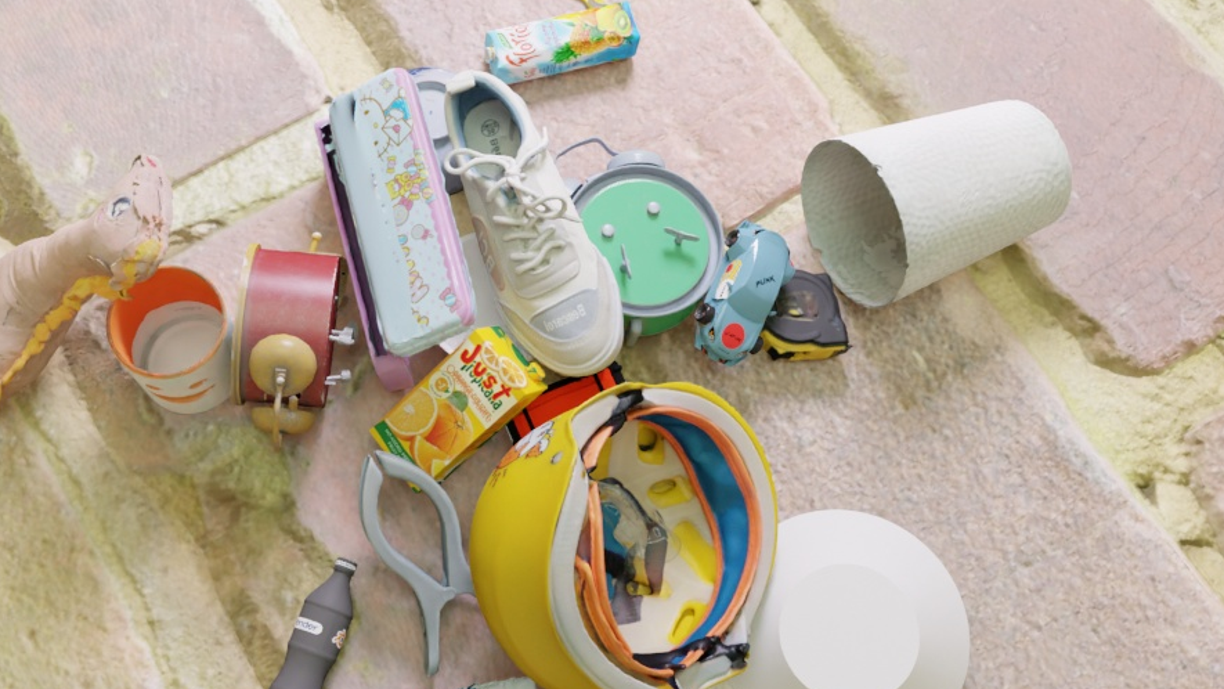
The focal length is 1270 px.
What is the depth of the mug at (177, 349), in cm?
91.2
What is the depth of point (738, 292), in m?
0.920
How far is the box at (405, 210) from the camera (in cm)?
92.9
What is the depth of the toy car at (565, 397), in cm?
93.9
